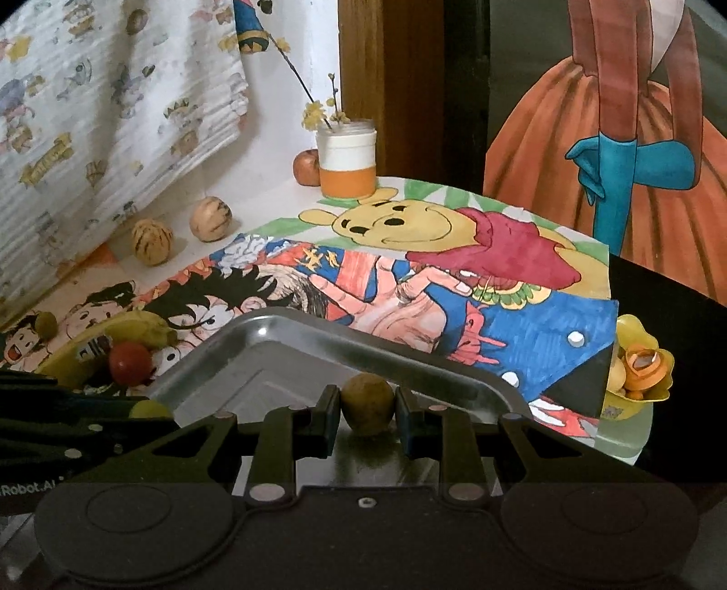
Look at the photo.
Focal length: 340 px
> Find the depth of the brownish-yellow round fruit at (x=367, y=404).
about 129 millimeters
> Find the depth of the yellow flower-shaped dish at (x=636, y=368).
about 386 millimeters
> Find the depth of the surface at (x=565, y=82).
about 407 millimeters
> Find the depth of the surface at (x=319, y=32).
about 412 millimeters
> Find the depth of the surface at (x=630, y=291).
about 518 millimeters
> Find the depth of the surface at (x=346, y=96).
about 449 millimeters
